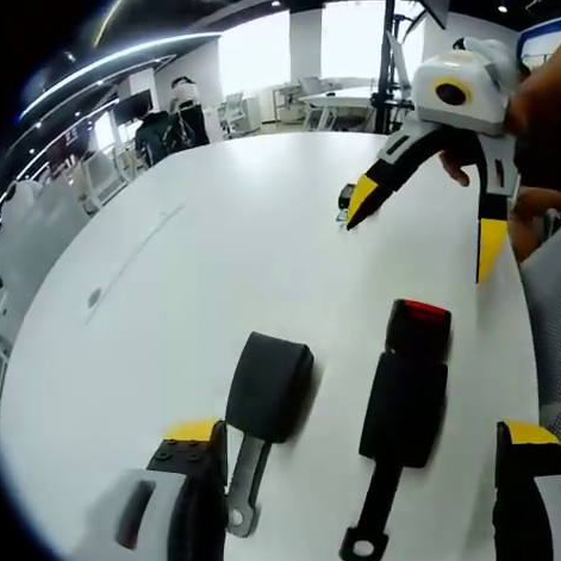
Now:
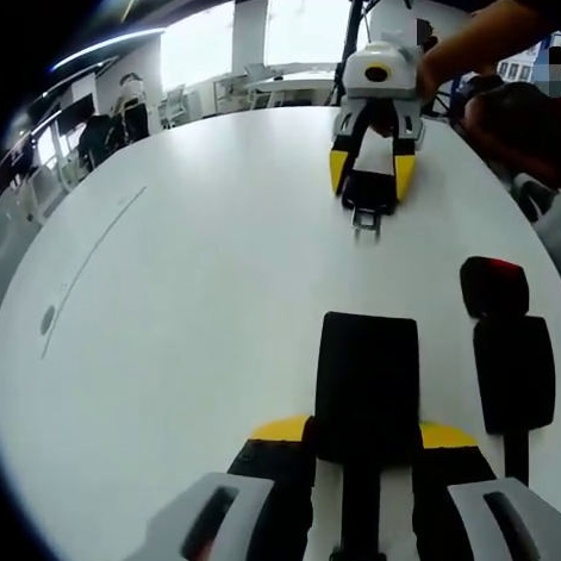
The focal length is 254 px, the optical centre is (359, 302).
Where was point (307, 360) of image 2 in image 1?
hidden
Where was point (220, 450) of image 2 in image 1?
[181, 403]
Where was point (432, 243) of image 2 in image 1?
[385, 279]
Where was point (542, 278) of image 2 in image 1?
[504, 321]
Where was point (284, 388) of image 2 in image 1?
[227, 373]
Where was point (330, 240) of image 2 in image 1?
[297, 270]
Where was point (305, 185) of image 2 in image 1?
[298, 218]
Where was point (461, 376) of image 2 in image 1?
[358, 399]
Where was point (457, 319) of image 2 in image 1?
[376, 351]
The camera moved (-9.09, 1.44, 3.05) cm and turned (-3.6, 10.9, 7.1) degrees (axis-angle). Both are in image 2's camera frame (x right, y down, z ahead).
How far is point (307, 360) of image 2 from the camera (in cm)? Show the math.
Match in image 1: hidden, so can't triangulate
Depth ≈ 14.3 cm
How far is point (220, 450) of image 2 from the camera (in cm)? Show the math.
Match in image 1: (181, 403)
Lens distortion: too large to triangulate
Depth ≈ 10.5 cm
